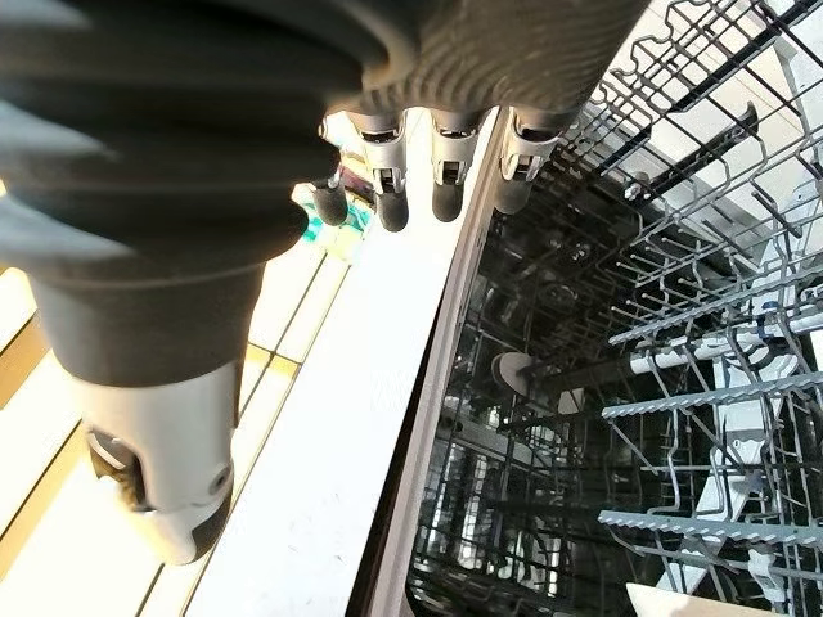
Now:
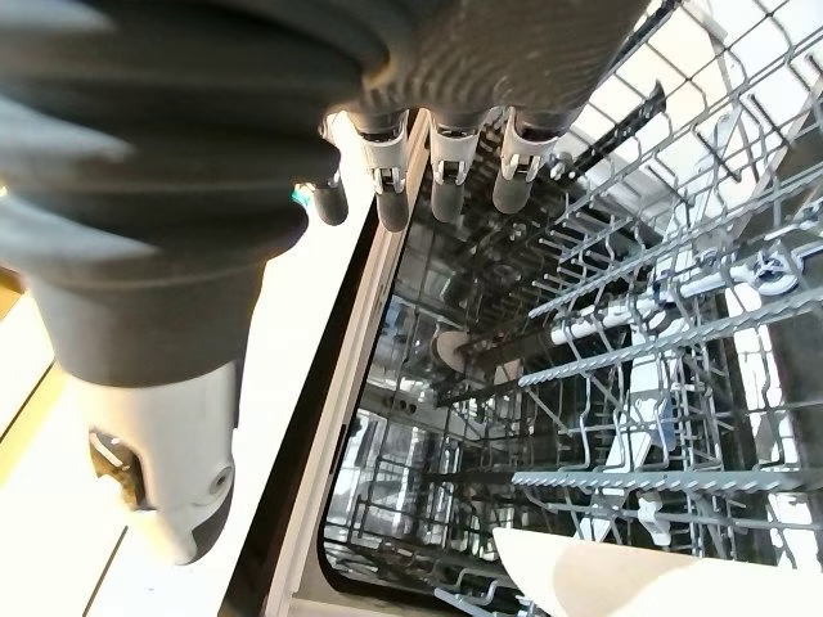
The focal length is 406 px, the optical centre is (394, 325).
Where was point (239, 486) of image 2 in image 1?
[348, 515]
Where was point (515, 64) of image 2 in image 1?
on the gripper
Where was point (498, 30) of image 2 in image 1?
on the gripper
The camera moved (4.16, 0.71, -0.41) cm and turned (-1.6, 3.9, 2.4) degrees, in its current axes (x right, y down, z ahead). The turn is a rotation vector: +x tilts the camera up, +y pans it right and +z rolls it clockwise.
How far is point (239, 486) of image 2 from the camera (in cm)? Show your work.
Same point in image 1: (348, 515)
Lens distortion: small
With the camera's turn undone = (348, 515) rotated by (1.6, -3.9, -2.4) degrees = (328, 505)
Parallax in x = 328 − 239 = 89 px
Pixels from centre = 328 − 394 = -66 px
Depth = (focal length × move right − pixels from centre × move ahead) ÷ parallax = (406 × 4.16 − (-66) × (-0.41)) ÷ 89 = (1688.96 − 27.06) ÷ 89 = 1661.9 ÷ 89 = 18.7 cm
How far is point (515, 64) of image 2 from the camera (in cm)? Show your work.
Same point in image 1: it moves with the camera, so can't triangulate
Depth by eye ≈ 7.1 cm
